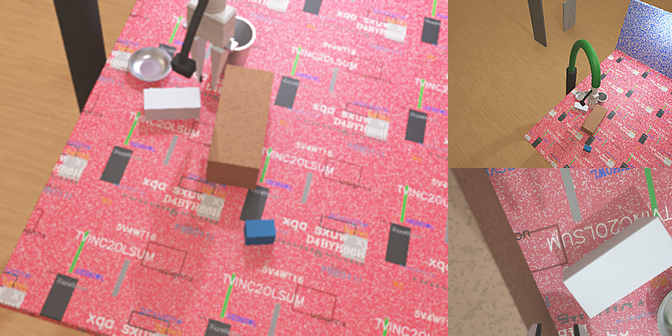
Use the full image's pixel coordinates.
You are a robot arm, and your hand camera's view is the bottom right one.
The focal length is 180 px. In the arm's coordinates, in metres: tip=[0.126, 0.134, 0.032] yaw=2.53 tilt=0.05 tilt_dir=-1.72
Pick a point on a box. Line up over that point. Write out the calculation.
Box: at (487, 265)
Where the gripper would land: (560, 281)
Offset right in the image ~ -0.048 m
Offset up in the image ~ 0.035 m
Image right, in the arm's axes = (cos(yaw), sin(yaw)) = (cos(2.53), sin(2.53)) = (-0.819, 0.574)
Image up, in the arm's axes = (-sin(yaw), cos(yaw)) = (-0.574, -0.819)
Move = offset right * image right + offset up * image up = -0.048 * (-0.819, 0.574) + 0.035 * (-0.574, -0.819) = (0.019, -0.056) m
Target = tip + move = (0.126, 0.134) + (0.019, -0.056) = (0.145, 0.078) m
Distance to move = sqrt(0.019**2 + (-0.056)**2) = 0.059 m
Lined up before the move (within 0.02 m)? 0.059 >= 0.02, so no
